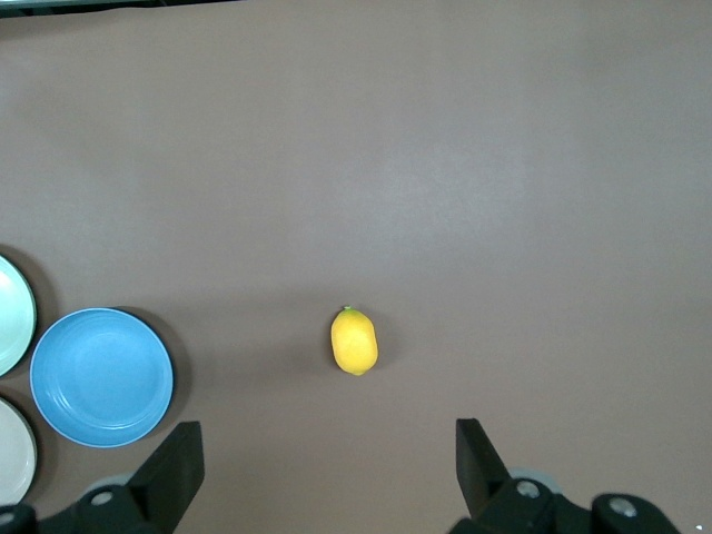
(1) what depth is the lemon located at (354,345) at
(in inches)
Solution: Roughly 21.8 in from the viewpoint.
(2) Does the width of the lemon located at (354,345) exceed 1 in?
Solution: Yep
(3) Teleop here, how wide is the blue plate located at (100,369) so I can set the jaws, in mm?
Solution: Roughly 199 mm.
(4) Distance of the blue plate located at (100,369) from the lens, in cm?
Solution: 62.0 cm, roughly.
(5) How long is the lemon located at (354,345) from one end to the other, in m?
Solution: About 0.093 m.
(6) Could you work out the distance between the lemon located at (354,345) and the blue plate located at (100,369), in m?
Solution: approx 0.378 m
